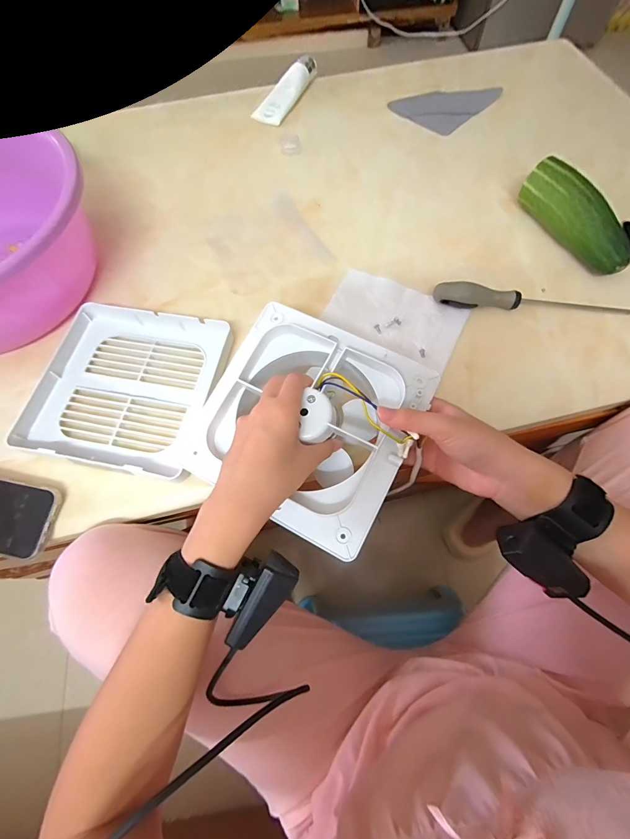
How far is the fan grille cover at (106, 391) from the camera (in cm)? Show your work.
Edges: (7, 443), (229, 325)
Actual size ≈ 30.2 cm
Size in the image = √((229 - 7)² + (443 - 325)²) = 251 px
Focal length ≈ 350 px
Depth = focal length × actual size / size in the image = 350 × 30.2 / 251 = 42.1 cm
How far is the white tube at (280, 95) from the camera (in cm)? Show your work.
Edges: (314, 58), (262, 123)
Actual size ≈ 15.4 cm
Size in the image = √((314 - 262)² + (123 - 58)²) = 83 px
Depth = focal length × actual size / size in the image = 350 × 15.4 / 83 = 64.9 cm
